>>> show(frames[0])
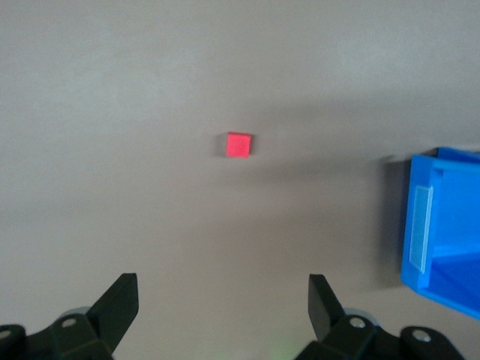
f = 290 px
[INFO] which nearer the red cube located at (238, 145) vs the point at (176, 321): the red cube located at (238, 145)
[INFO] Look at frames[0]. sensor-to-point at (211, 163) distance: 489 millimeters
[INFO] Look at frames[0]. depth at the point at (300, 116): 479 millimeters
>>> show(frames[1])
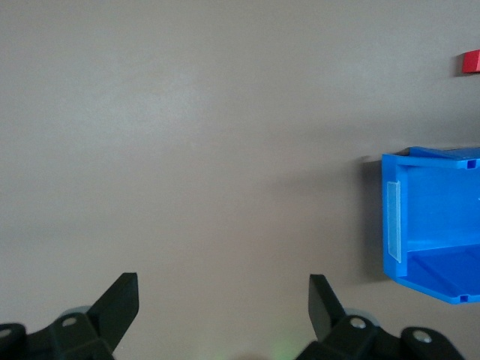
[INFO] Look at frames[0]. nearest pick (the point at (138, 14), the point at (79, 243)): the point at (138, 14)
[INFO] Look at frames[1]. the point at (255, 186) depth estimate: 584 millimeters
